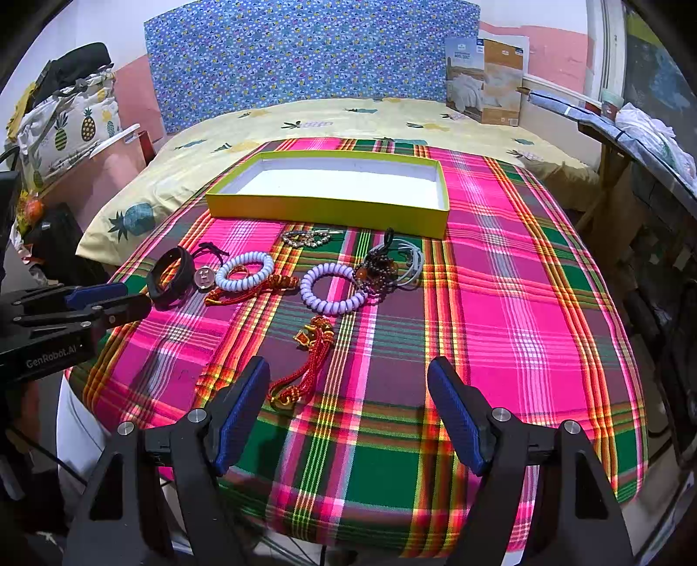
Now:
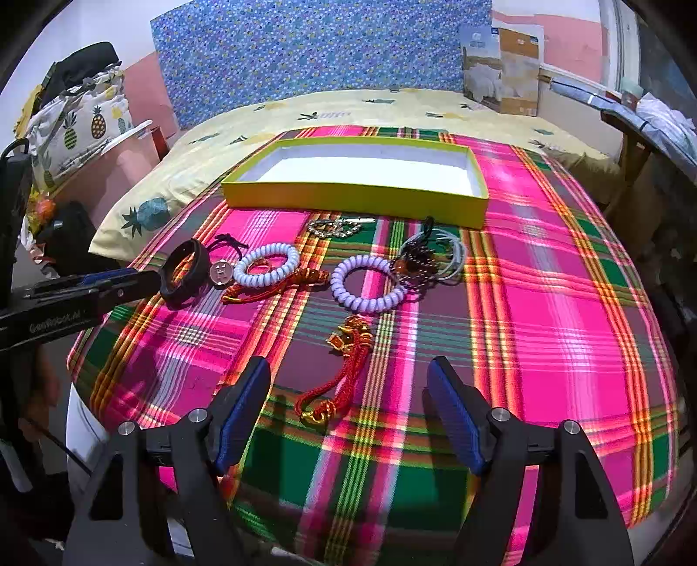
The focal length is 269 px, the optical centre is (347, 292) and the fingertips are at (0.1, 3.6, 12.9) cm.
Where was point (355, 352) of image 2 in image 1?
[317, 347]
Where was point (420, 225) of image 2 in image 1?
[383, 236]
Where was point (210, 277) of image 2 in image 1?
[194, 281]
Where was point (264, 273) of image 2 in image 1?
[242, 279]
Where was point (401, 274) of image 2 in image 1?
[362, 280]
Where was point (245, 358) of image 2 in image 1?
[225, 353]
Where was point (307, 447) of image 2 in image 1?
[276, 428]
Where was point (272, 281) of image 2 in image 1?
[249, 286]
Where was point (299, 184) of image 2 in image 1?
[276, 197]
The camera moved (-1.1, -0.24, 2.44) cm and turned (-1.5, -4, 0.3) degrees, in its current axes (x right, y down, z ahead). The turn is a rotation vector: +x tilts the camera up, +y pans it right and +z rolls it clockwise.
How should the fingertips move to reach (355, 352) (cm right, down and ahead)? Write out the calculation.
Match in image 1: (317, 347)
Lens distortion: small
Without the rotation = (317, 347) rotated by (1.5, 4, -0.3) degrees = (336, 340)
Disparity in x = 336 - 355 = -19 px
Pixels from centre = 336 - 347 = -11 px
Depth = (focal length * move right - pixels from centre * move ahead) / disparity = (269 * (-1.1) - (-11) * 2.44) / (-19) = (-295.9 - (-26.84)) / (-19) = -269.06 / (-19) = 14.2 cm
Right of the camera = (x - centre x) * depth / focal length = (355 - 347) * 14.2 / 269 = 0.4 cm
Down from the camera = (y - centre y) * depth / focal length = (352 - 292) * 14.2 / 269 = 3.2 cm
From the fingertips = (right, down, depth) - fingertips = (0.4, 3.2, 14.2) - (0.1, 3.6, 12.9) = (0.3, -0.4, 1.3) cm
Between the fingers? maybe
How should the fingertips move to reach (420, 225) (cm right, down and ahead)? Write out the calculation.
Match in image 1: (383, 236)
Lens distortion: too large to triangulate
Estimated depth ≈ 23.4 cm
Right of the camera ≈ 6.7 cm
Down from the camera ≈ -6.1 cm
From the fingertips = (right, down, depth) - fingertips = (6.7, -6.1, 23.4) - (0.1, 3.6, 12.9) = (6.6, -9.7, 10.5) cm
Between the fingers? no
